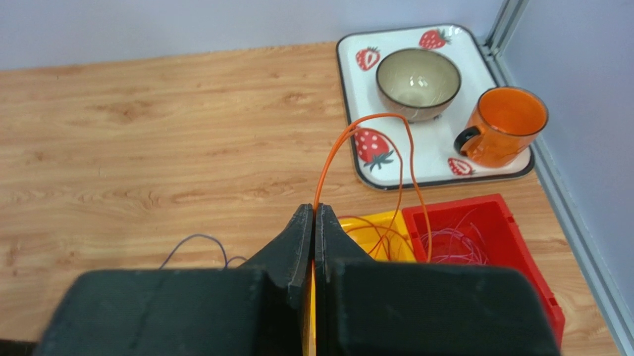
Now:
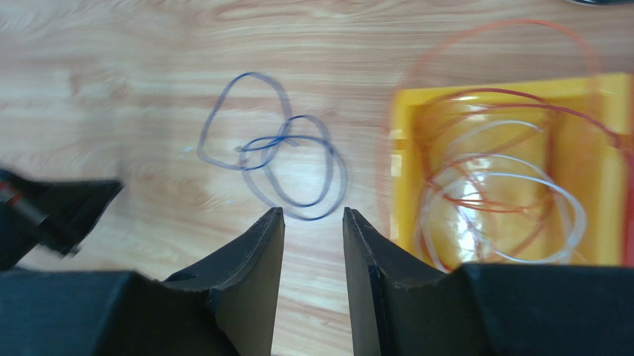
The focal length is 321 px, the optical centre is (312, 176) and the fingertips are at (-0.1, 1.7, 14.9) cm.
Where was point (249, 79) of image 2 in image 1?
[196, 239]
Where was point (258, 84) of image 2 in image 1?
[203, 241]
